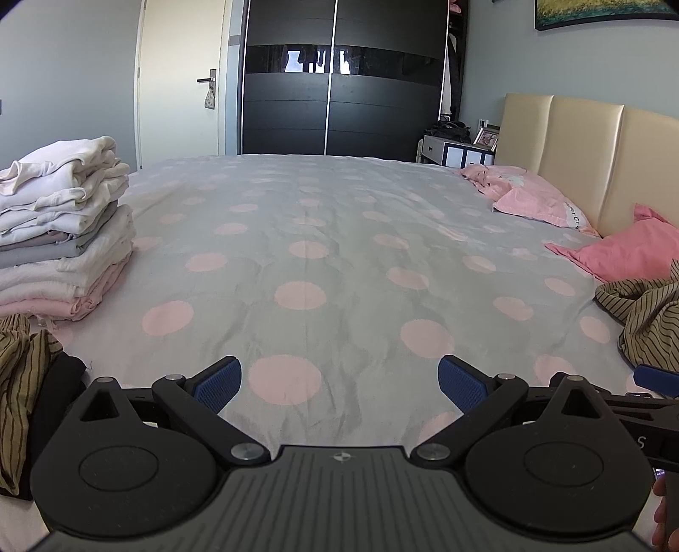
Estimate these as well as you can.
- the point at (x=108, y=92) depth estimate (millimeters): 1531
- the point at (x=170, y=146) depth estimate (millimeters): 2187
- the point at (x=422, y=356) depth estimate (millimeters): 343
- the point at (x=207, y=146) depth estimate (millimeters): 2231
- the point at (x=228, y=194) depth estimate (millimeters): 841
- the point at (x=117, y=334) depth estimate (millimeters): 317
